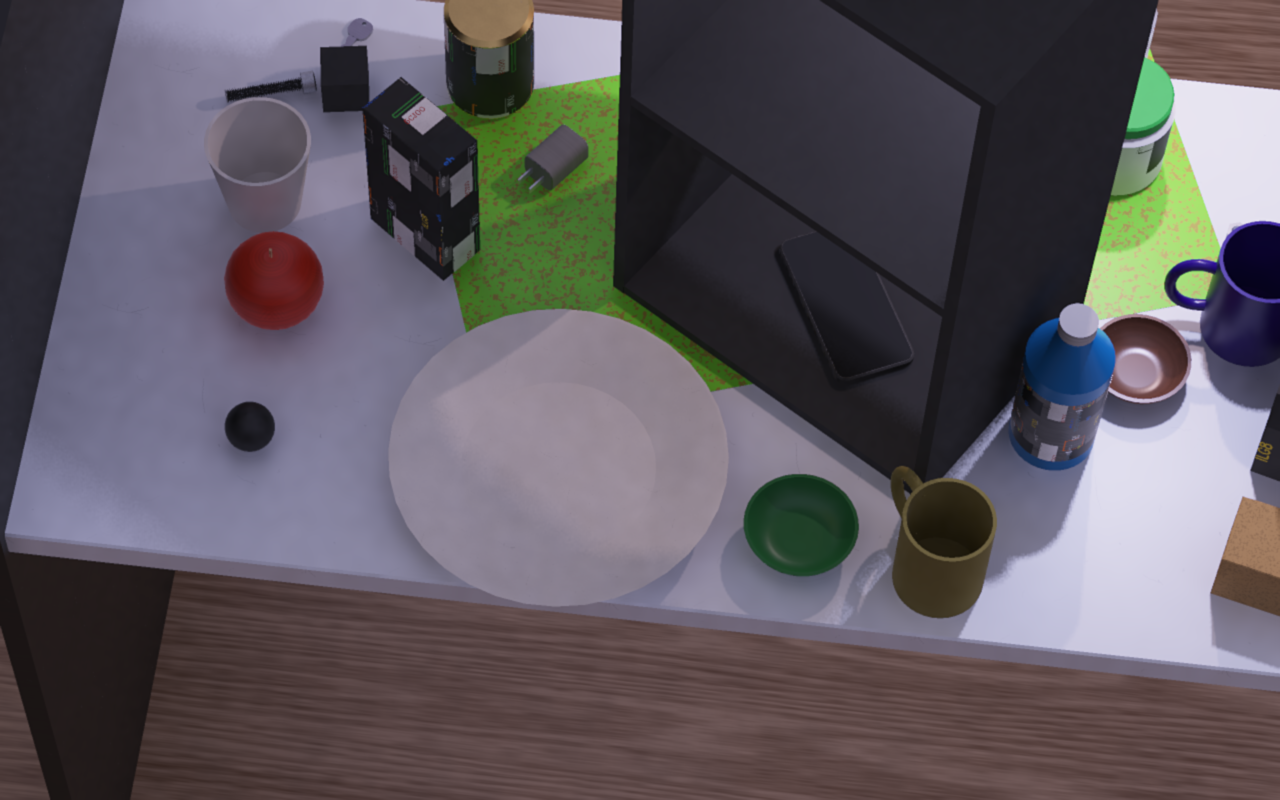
What's the as-the-crow-flies distance from the box @ 422,178 to the bowl @ 1147,358 in m? Leave out the unit. 0.60
Distance of the bolt @ 275,87 relative to the plug @ 555,158 in m? Leave out the unit. 0.25
Estimate the distance from the camera to the bowl @ 1147,358. I need it in m. Leave out the unit. 2.96
Camera-to-bolt @ 275,87 range in m? Leave out the unit. 3.06
Range to the plug @ 555,158 in m? Leave out the unit. 3.01
